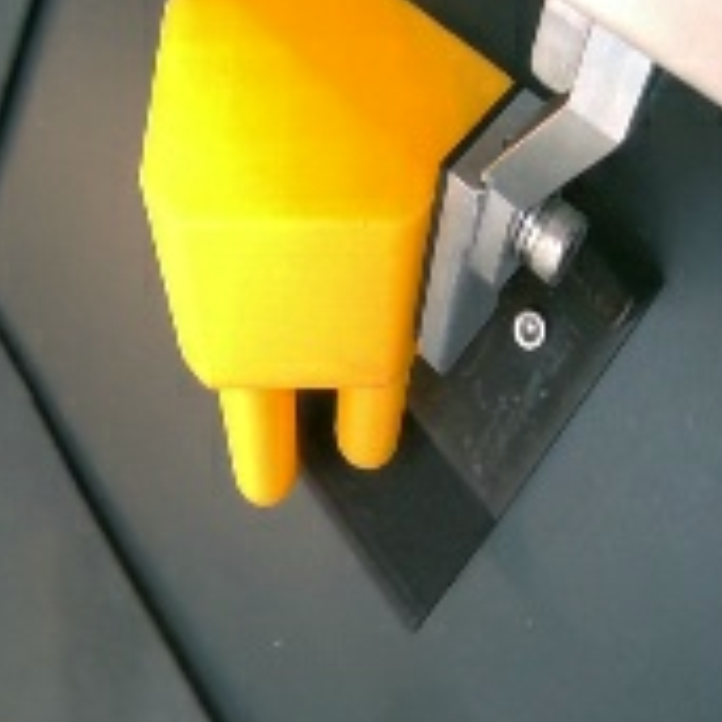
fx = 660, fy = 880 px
Operator: Checking: how far is the surface at (124, 475) from the surface at (166, 69) in cm? Return JSON.
Robot: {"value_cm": 22.7}
Operator: Looking at this photo, what's the depth of the surface at (576, 331) in cm? Return JSON.
Robot: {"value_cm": 21.0}
Operator: What's the distance between the surface at (614, 221) and the surface at (48, 643) in cm? Return JSON.
Robot: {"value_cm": 27.5}
